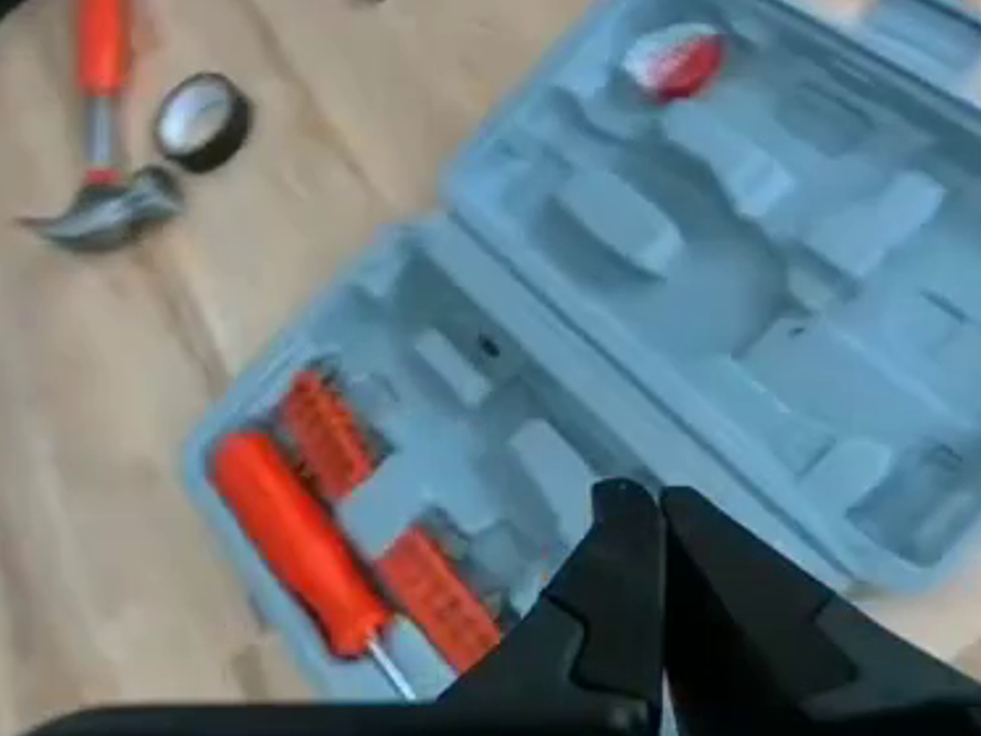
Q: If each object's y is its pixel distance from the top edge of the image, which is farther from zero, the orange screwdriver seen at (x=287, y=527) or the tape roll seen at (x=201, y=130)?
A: the orange screwdriver
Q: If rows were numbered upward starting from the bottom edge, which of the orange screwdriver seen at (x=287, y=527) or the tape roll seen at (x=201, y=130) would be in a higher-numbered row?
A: the tape roll
